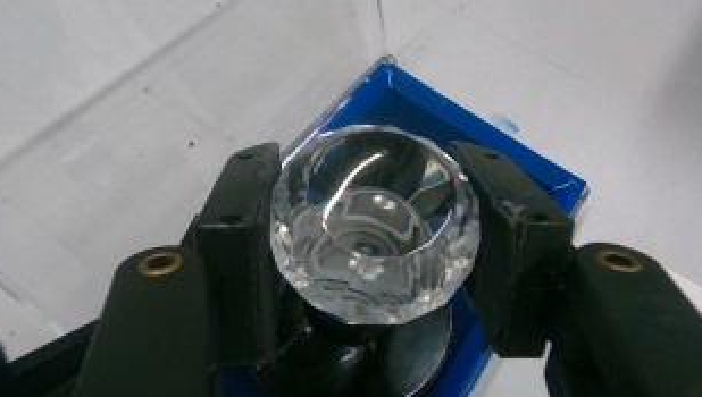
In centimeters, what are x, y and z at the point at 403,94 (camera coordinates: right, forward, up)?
(1.9, 17.9, 3.7)

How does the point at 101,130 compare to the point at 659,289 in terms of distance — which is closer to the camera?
the point at 659,289

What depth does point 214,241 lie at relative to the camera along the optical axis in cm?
7.7

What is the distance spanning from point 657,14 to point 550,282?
0.232m

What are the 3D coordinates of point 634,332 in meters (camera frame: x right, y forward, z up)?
(0.035, 0.061, -0.017)

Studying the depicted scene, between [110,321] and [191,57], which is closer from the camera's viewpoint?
[110,321]

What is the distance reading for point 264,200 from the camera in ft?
0.282

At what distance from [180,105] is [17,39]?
0.070 metres

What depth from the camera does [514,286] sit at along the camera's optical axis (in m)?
0.080

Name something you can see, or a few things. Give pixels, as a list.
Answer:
- faceted clear knob [373, 223]

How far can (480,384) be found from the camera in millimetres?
144

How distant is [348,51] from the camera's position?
20.6 centimetres

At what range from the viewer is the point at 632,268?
0.243 feet

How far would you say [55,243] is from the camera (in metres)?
0.147

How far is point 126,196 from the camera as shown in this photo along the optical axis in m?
0.158

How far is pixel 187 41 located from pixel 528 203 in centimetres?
16.0

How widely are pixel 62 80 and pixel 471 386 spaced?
173 mm

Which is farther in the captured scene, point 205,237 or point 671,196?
point 671,196
